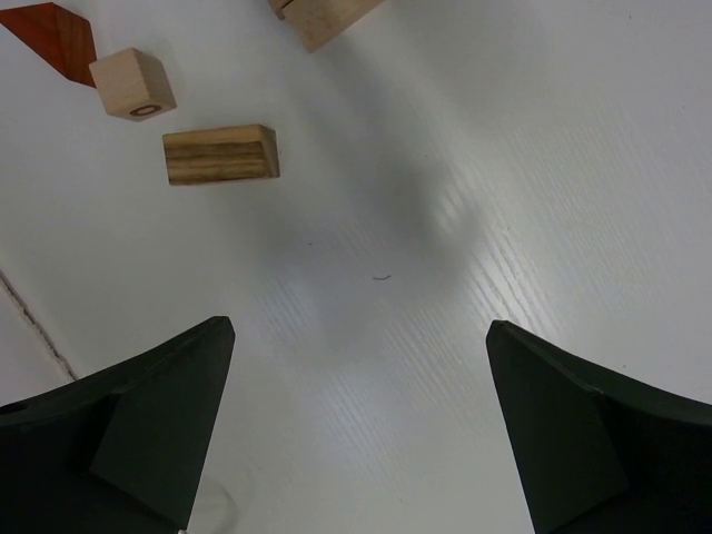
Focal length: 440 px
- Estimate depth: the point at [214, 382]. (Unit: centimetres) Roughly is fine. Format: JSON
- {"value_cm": 13}
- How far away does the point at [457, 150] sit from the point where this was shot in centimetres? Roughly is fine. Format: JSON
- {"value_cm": 26}
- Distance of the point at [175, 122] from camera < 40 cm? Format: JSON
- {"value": true}
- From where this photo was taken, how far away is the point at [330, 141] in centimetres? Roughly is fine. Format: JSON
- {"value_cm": 27}
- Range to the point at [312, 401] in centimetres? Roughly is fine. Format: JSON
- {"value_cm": 30}
